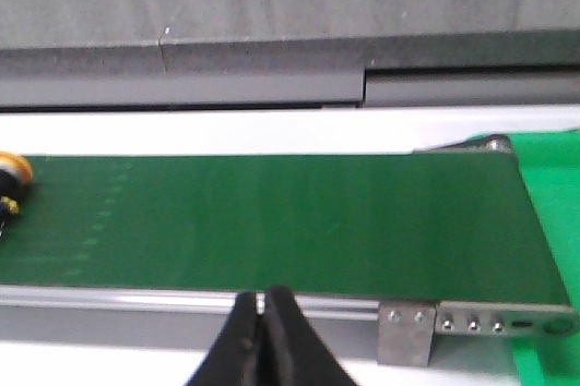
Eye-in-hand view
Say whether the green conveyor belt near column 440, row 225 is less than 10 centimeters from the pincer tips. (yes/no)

no

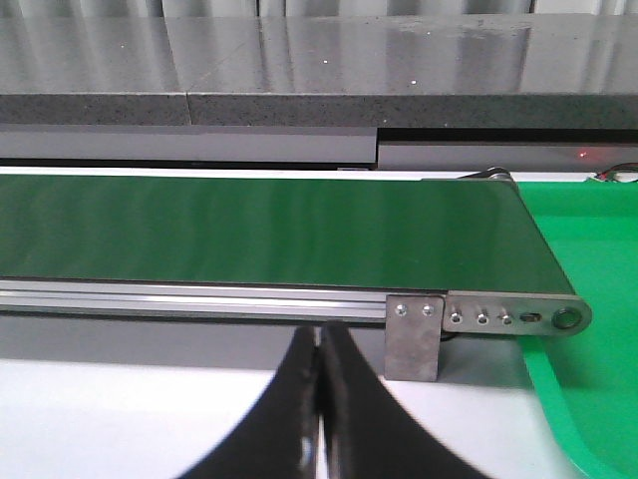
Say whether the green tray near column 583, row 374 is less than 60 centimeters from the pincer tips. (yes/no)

yes

